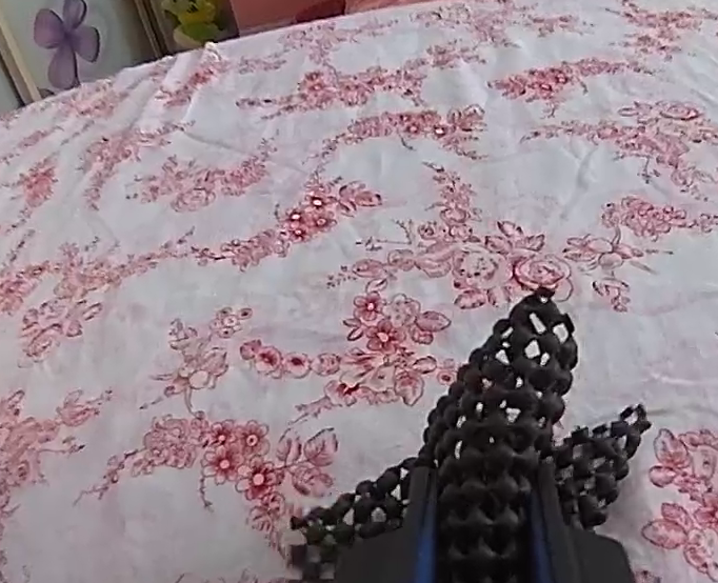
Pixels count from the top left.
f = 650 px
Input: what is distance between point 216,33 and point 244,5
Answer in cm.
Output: roughly 23.9 cm
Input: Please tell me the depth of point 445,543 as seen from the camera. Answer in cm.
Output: roughly 10.3 cm
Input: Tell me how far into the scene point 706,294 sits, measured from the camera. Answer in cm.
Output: roughly 15.9 cm
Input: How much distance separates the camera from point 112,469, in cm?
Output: roughly 16.7 cm
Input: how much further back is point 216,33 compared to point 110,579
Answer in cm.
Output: roughly 188.5 cm
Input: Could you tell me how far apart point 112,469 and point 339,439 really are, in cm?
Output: roughly 6.7 cm
